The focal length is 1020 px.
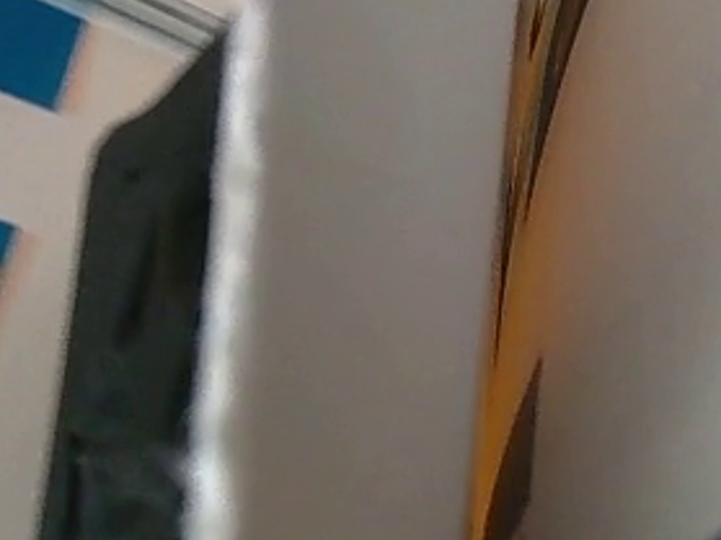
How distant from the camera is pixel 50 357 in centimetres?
84.0

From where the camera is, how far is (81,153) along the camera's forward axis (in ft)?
2.962

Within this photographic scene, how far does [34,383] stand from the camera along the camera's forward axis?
0.829m

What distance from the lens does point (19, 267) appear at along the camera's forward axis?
2.792ft

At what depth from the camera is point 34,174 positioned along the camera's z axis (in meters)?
0.879

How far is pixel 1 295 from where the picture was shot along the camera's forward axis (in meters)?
0.837
